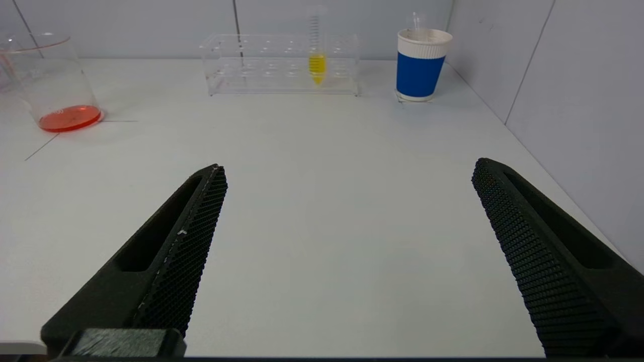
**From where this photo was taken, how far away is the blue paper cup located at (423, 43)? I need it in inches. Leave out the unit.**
17.4

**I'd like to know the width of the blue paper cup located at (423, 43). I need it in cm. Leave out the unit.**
6.2

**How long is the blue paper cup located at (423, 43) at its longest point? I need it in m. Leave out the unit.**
0.110

